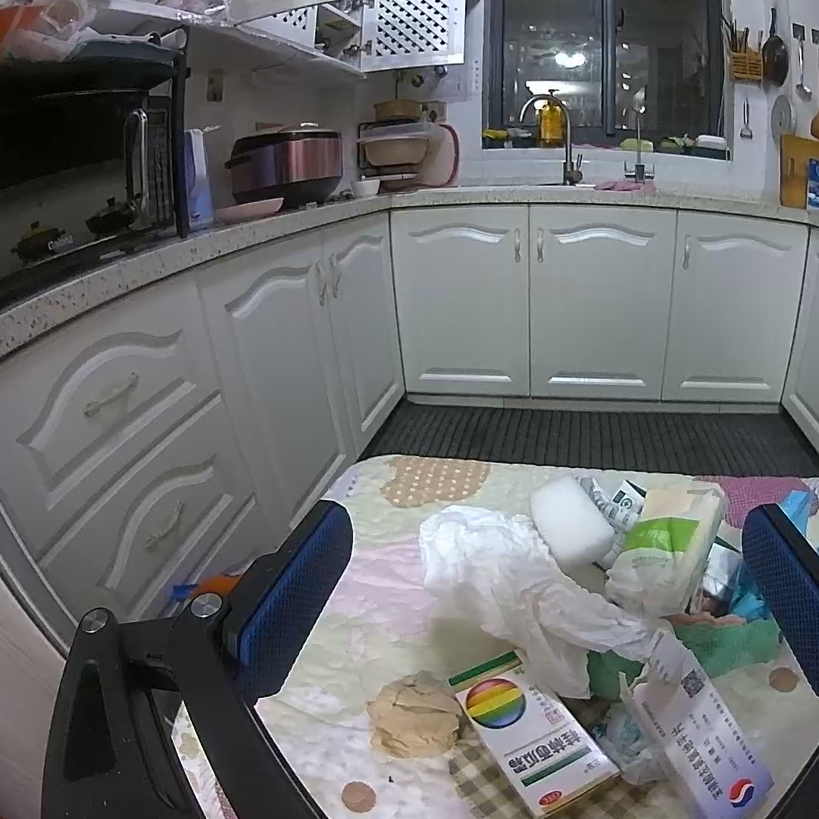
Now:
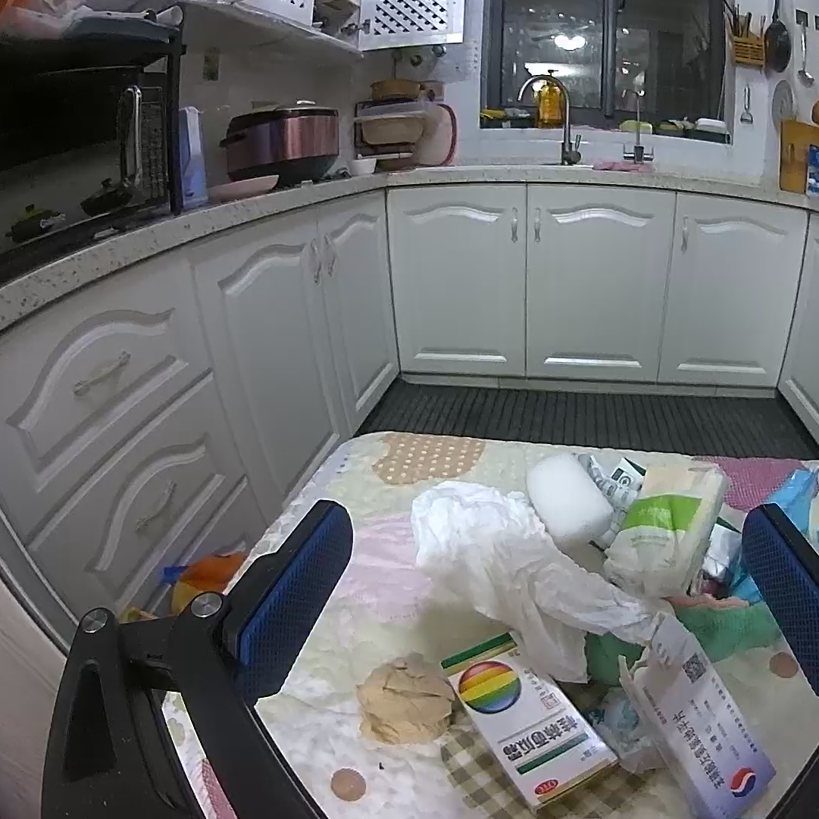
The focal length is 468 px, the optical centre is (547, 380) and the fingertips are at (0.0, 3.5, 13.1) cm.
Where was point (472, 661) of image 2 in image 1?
[479, 679]
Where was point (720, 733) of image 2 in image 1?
[718, 745]
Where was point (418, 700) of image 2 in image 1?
[427, 715]
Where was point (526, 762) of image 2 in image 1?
[531, 774]
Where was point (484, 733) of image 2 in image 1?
[490, 746]
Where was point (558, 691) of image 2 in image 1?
[562, 706]
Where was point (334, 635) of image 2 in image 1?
[346, 652]
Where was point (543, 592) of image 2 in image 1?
[547, 611]
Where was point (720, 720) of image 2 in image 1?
[718, 733]
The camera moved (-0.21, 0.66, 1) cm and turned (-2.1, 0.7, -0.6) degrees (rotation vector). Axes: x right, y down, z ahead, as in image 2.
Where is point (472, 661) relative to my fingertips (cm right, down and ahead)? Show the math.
In image 1: (479, 679)
Lens distortion: too large to triangulate
Depth ≈ 22.3 cm
Right of the camera ≈ -4.2 cm
Down from the camera ≈ 15.6 cm
Offset = (right, down, depth) − fingertips = (-4.2, 15.6, 22.3) − (0.0, 3.5, 13.1) = (-4.2, 12.1, 9.2) cm
Is that point where the fingertips would close? no
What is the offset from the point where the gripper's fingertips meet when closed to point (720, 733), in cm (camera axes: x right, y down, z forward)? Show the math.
In image 1: (718, 745)
Lens distortion: too large to triangulate
Depth ≈ 16.8 cm
Right of the camera ≈ 8.4 cm
Down from the camera ≈ 17.2 cm
Offset = (right, down, depth) − fingertips = (8.4, 17.2, 16.8) − (0.0, 3.5, 13.1) = (8.4, 13.7, 3.7) cm
Is that point where the fingertips would close? no
